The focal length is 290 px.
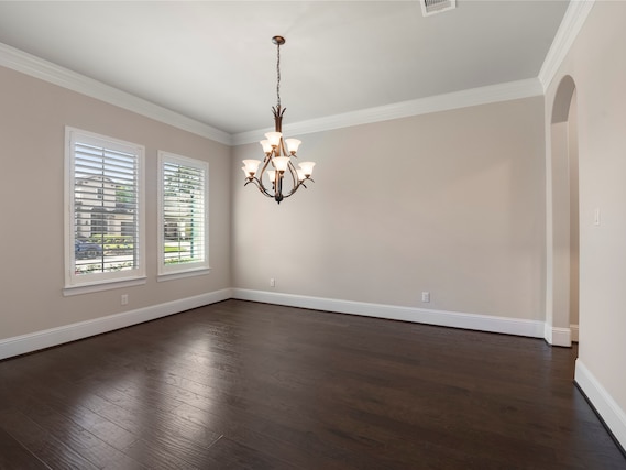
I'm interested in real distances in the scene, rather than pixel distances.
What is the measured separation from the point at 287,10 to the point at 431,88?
2.02 m

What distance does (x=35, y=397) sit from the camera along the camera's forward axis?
2.20 meters

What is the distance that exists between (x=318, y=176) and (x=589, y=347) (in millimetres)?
3557

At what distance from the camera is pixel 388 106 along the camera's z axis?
3903 millimetres

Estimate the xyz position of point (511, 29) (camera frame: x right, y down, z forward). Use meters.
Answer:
(1.68, -1.74, 2.37)

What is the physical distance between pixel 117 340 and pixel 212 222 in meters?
2.25

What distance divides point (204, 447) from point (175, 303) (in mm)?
3086

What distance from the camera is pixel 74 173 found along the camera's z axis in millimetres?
3290

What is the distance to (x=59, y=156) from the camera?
125 inches

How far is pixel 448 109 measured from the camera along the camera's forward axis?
360cm

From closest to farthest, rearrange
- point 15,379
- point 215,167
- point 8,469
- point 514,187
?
point 8,469 < point 15,379 < point 514,187 < point 215,167

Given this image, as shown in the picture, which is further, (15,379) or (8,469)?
(15,379)

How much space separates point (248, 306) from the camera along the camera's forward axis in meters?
4.77

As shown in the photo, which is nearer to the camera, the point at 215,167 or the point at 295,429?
the point at 295,429

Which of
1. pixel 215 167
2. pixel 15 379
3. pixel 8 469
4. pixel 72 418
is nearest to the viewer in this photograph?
pixel 8 469

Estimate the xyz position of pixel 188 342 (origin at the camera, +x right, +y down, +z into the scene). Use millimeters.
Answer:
(-1363, 1190, 3243)

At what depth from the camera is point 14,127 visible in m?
2.90

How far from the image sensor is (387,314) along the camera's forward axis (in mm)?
3978

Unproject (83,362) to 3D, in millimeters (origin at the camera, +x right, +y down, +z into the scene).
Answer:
(-2132, 1188, 2773)

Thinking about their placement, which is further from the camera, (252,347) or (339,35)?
(252,347)

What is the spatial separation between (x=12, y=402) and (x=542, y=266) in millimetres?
4898

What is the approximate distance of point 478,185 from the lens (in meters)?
3.45

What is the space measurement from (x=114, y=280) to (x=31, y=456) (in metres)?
2.30
